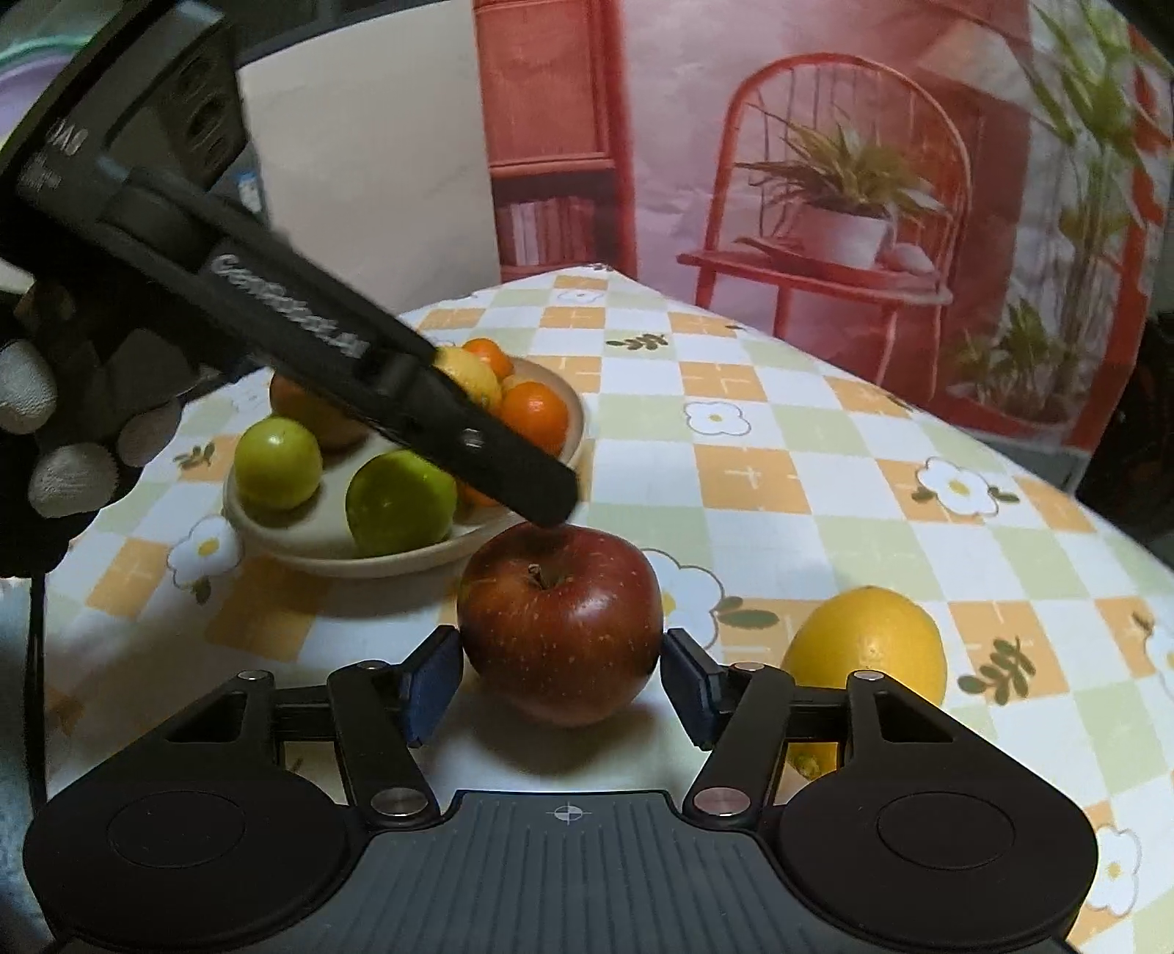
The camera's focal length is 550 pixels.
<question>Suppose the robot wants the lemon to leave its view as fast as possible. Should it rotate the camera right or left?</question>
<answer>left</answer>
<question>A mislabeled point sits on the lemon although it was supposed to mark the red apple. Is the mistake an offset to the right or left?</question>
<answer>right</answer>
